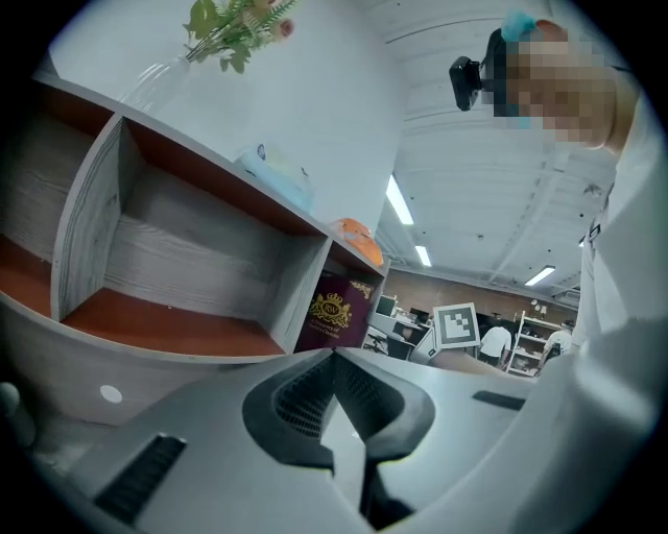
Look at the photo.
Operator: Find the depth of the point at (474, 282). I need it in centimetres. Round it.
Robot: 351
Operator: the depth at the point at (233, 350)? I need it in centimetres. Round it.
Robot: 18
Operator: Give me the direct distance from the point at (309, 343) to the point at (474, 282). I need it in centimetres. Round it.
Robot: 506
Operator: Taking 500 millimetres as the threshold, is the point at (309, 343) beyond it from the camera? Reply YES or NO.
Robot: NO
